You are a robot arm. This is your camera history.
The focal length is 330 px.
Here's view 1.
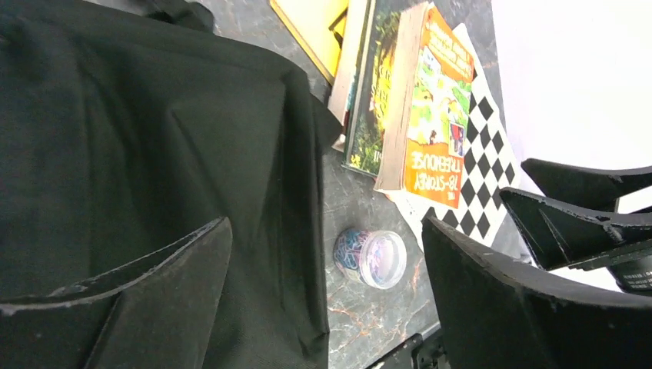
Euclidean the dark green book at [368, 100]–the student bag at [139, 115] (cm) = 20.4
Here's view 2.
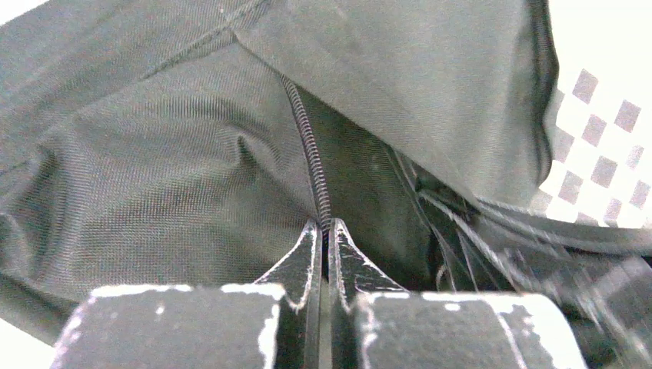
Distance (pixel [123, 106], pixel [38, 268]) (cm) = 8.6
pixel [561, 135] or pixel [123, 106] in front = pixel [123, 106]
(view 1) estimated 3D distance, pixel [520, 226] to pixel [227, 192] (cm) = 26.0
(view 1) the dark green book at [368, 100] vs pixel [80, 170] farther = dark green book at [368, 100]
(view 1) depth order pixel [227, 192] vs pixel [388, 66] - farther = pixel [388, 66]
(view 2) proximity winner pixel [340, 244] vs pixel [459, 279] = pixel [340, 244]
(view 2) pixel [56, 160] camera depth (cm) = 15.7
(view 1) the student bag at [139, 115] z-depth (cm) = 18.8
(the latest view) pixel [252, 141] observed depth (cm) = 16.1
